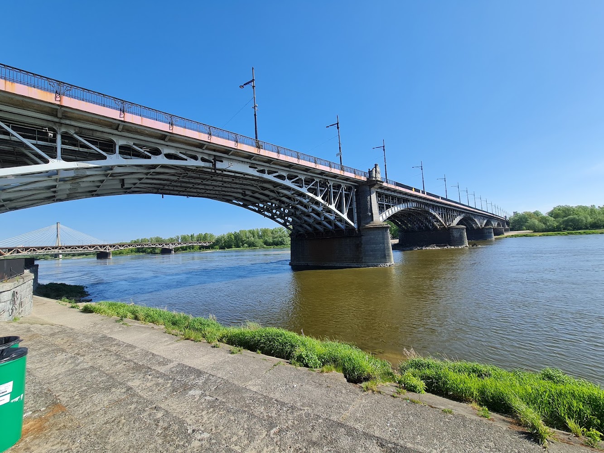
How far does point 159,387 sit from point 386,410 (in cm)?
312

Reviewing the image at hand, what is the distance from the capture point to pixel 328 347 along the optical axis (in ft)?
19.8

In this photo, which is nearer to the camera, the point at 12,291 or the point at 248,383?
the point at 248,383

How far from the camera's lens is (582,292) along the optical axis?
13.1 m

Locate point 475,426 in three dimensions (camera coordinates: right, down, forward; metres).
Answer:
(1.85, 2.15, 2.88)

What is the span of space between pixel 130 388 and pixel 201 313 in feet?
33.1

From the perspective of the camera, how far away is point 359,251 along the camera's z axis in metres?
30.0

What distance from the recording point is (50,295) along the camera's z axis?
17.7 meters

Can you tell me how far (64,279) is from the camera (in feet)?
120

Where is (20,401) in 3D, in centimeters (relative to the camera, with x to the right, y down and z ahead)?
(-255, 159, 244)

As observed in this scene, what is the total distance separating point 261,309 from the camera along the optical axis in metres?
13.6

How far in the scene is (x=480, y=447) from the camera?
2.56m

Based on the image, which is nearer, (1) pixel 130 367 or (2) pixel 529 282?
(1) pixel 130 367

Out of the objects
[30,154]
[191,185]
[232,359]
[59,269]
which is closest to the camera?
[232,359]

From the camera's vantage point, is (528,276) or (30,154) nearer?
(30,154)

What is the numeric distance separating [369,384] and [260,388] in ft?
5.11

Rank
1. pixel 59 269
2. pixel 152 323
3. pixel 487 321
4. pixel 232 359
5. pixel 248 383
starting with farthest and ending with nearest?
1. pixel 59 269
2. pixel 487 321
3. pixel 152 323
4. pixel 232 359
5. pixel 248 383

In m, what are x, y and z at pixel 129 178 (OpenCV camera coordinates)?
(-11.77, -3.29, 18.36)

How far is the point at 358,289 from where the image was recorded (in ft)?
57.8

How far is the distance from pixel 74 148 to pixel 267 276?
1864cm

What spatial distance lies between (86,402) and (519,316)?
1275 cm

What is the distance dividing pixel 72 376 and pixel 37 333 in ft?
12.3

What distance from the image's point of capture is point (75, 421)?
3.10m
